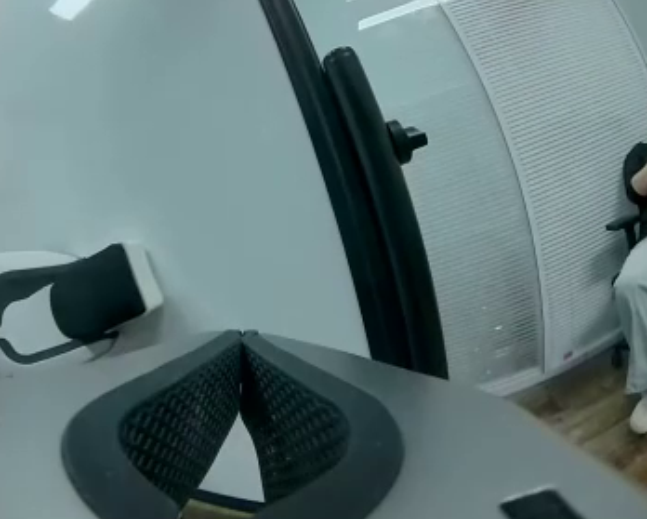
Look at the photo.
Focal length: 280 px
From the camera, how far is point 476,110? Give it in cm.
110.2cm
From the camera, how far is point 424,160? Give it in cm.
118.5cm
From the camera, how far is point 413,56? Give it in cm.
107.0cm
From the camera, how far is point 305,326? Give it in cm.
17.4cm
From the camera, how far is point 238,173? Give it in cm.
15.8cm
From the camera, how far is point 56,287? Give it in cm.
16.2cm
